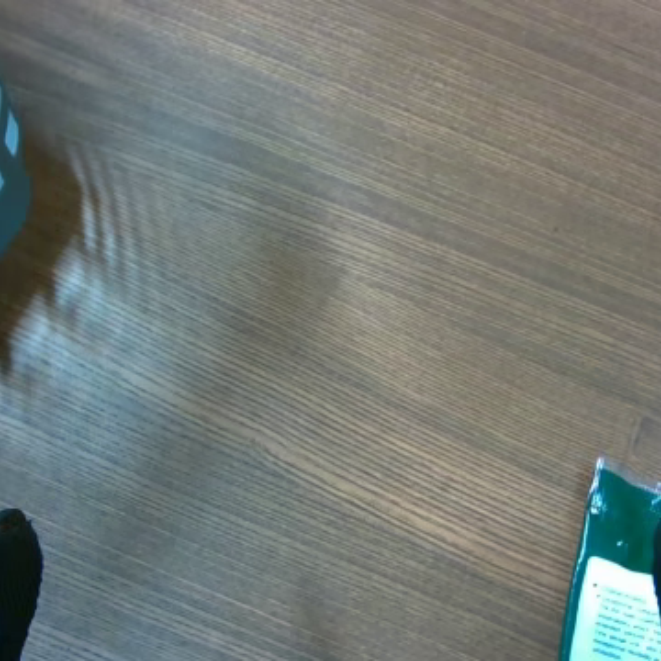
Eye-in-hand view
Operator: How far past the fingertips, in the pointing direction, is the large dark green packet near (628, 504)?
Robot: I'd say 14.1 cm.
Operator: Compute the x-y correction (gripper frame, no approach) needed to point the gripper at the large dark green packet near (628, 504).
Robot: Shift 13.0 cm to the right and 12.0 cm down.
